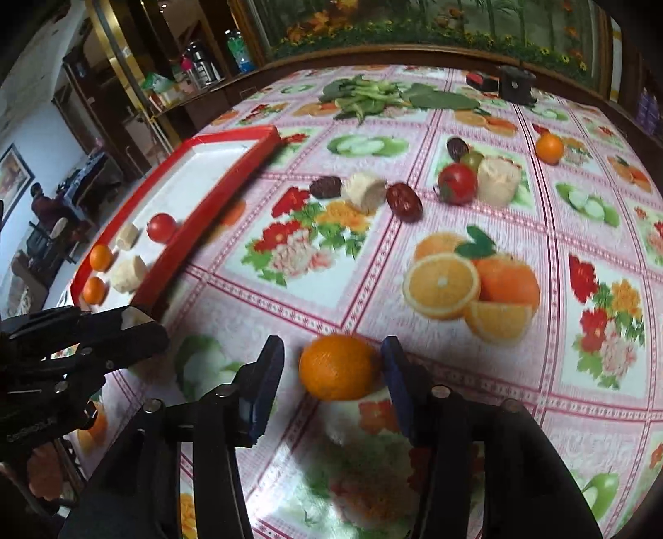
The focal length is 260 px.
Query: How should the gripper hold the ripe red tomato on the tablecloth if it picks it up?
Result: Gently, without squeezing it hard.
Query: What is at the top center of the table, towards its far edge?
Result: It is a bunch of green leaves.
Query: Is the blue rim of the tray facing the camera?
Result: The tray's rim is red, not blue.
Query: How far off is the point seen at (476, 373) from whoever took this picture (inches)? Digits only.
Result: 4.3
